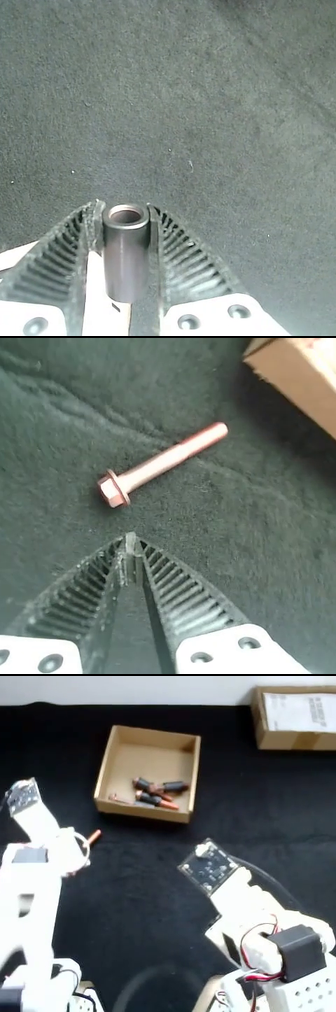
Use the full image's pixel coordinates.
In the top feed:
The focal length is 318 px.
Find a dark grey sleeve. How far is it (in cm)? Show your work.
Position in the image: (125, 252)
Endpoints: (126, 204), (126, 302)
Size in pixels = 302 - 204 = 98 px
Actual size: about 4.1 cm
Depth = focal length * actual size / size in pixels = 318 * 4.1 / 98 = 13.3 cm
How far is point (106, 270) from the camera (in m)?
0.129
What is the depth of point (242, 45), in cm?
25.9
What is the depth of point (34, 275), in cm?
9.0
